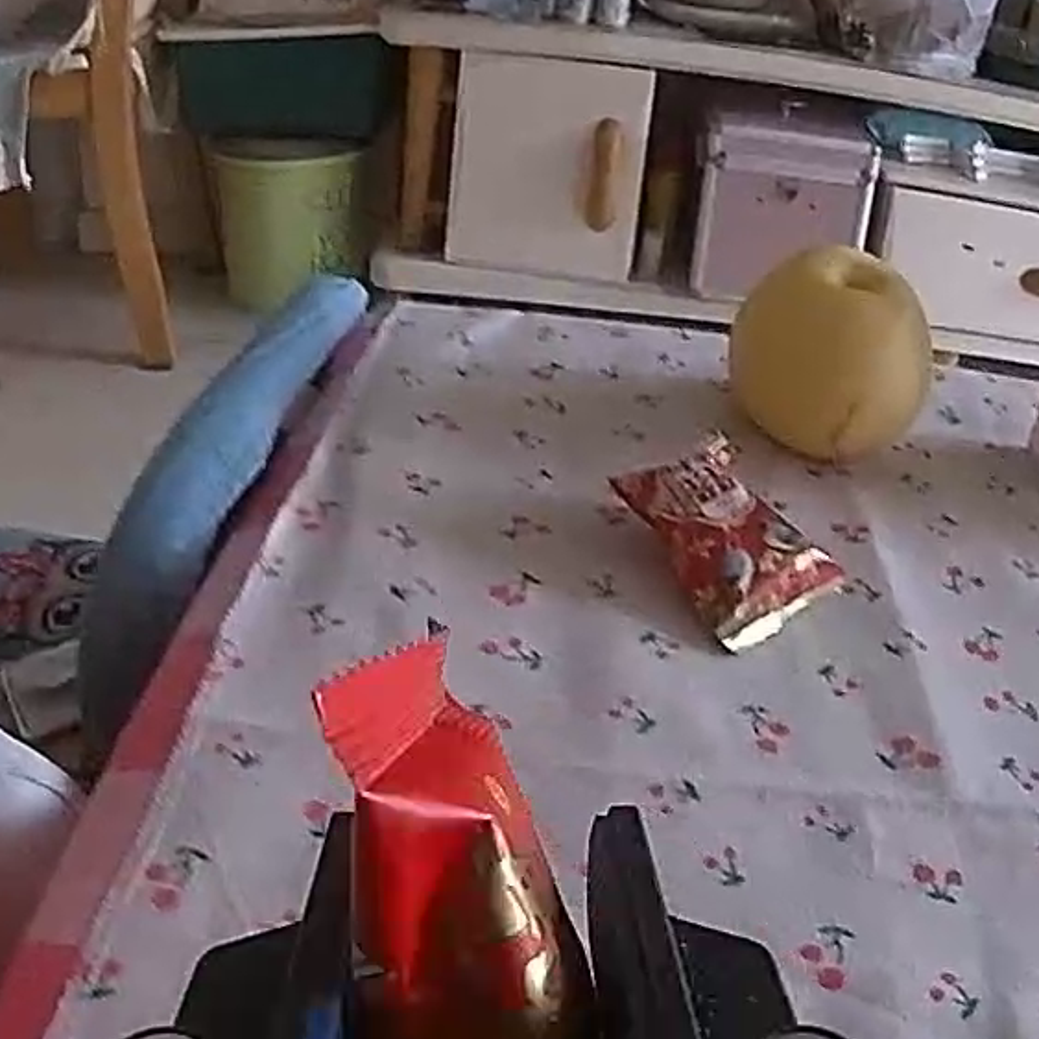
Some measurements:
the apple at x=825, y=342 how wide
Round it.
That'd be about 3 inches.
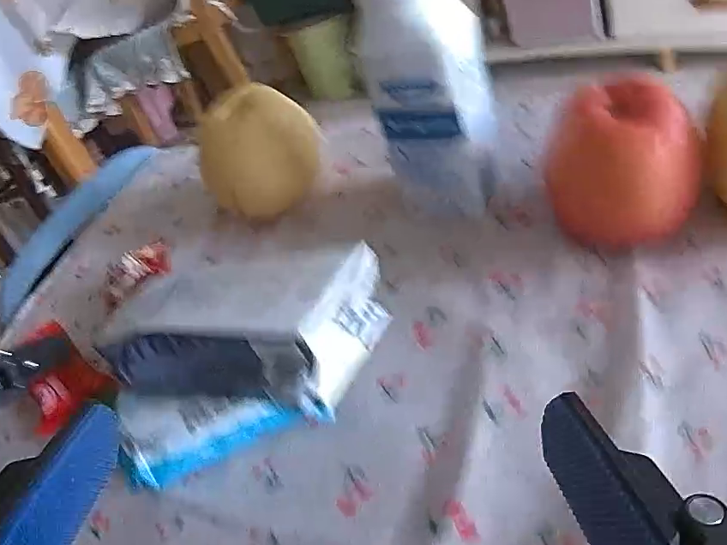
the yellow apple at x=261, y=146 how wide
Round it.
That'd be about 3 inches.
